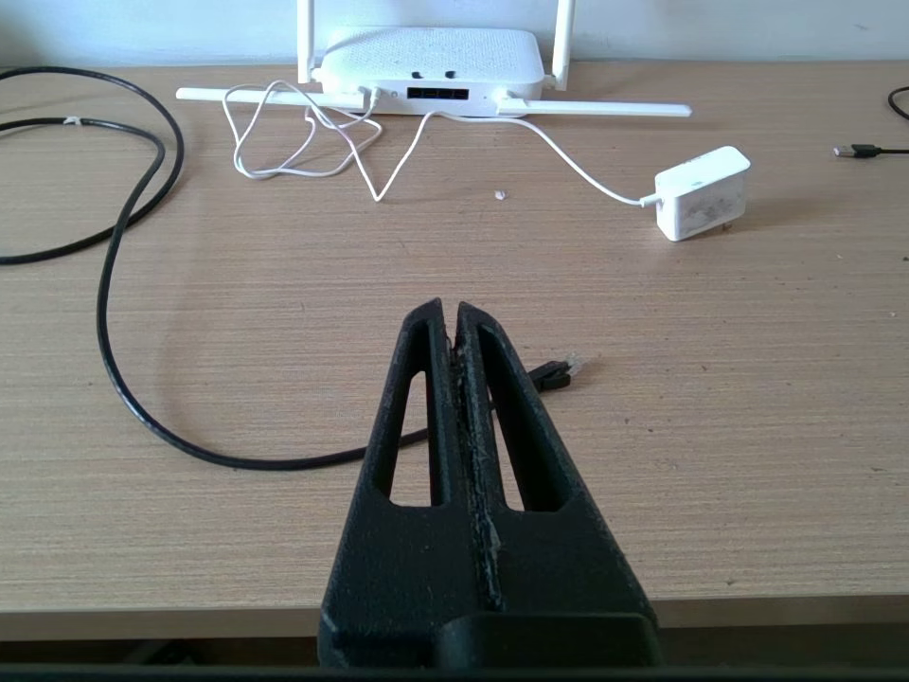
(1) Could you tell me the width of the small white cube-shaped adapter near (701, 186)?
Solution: Approximately 0.064 metres
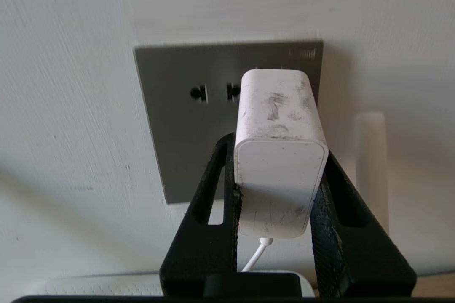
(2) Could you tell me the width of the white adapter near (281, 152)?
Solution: Approximately 0.030 metres
